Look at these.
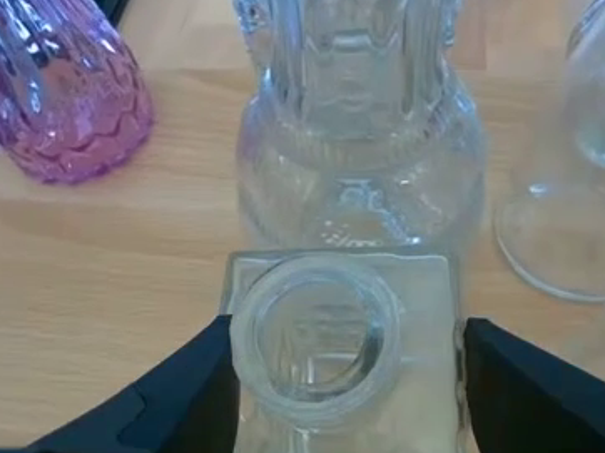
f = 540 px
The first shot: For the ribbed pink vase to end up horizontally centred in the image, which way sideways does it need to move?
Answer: Right
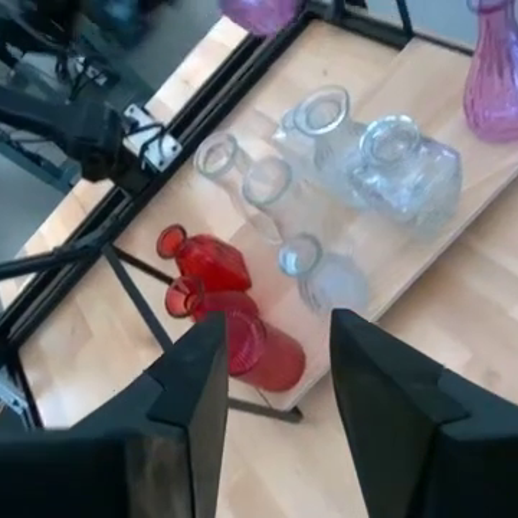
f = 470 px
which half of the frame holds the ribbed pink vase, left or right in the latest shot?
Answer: Right
